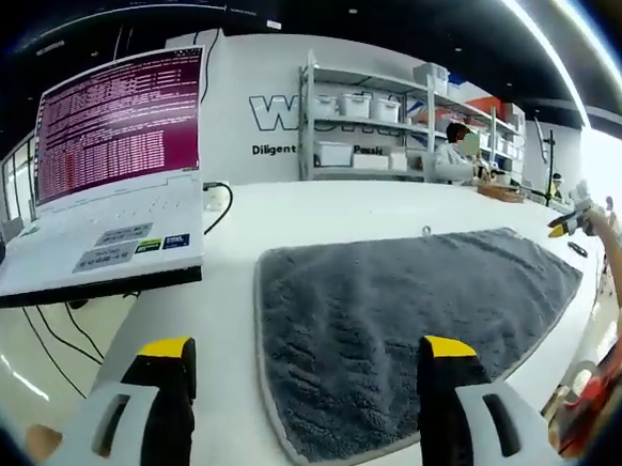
1. From this vantage point, how far off is the point at (449, 234)? [centimetres] Roughly is fine. Number only.
45
2. Compare the point at (327, 375) with the point at (124, 290): which one is closer to the camera?
point at (124, 290)
3. distance from camera to the point at (421, 121)? [centimetres] Roughly is fine. Number only.
258
